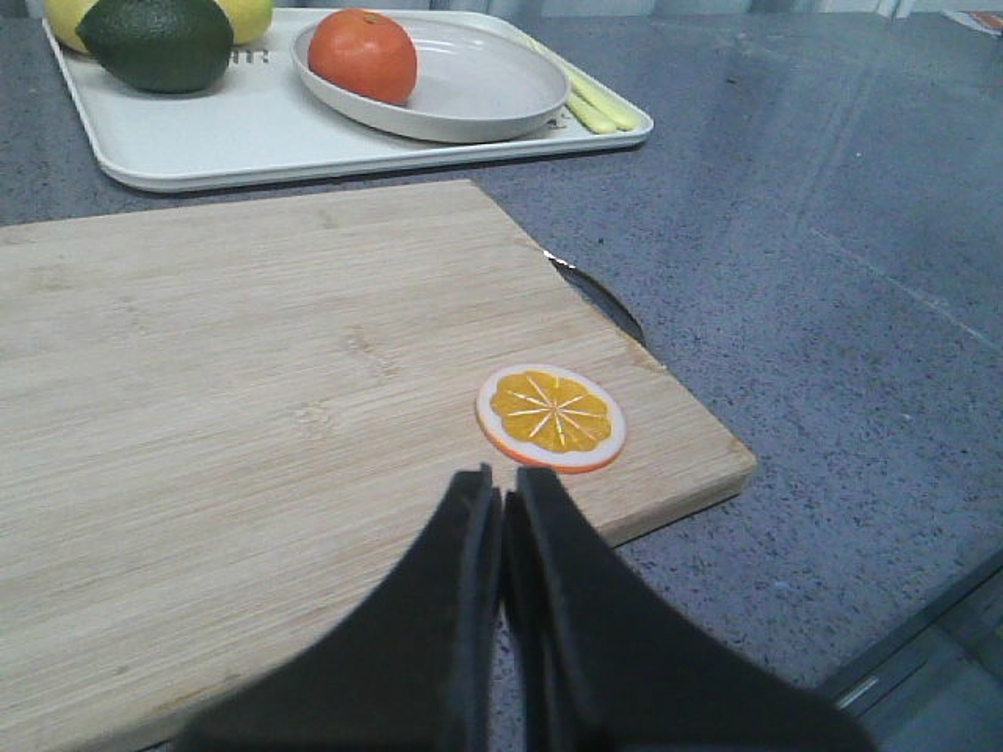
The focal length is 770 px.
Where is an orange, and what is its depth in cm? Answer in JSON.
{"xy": [364, 54], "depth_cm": 48.4}
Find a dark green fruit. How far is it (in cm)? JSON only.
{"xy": [162, 46], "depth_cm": 46.4}
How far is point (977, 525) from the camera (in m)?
0.315
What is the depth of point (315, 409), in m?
0.282
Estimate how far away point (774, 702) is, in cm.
6.3
